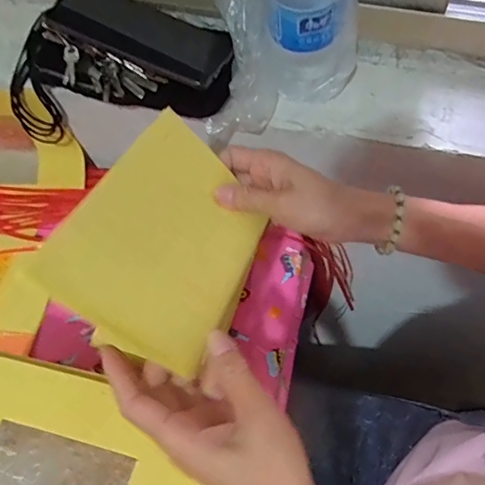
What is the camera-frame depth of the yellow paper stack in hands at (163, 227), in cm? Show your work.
Opposite edges: (235, 180), (93, 338)
Actual size across the view ≈ 15.0 cm
Apparent size = sqrt((235 - 93)^2 + (338 - 180)^2) = 212 px
Focal length ≈ 470 px
Depth = focal length * actual size / apparent size = 470 * 15.0 / 212 = 33.3 cm
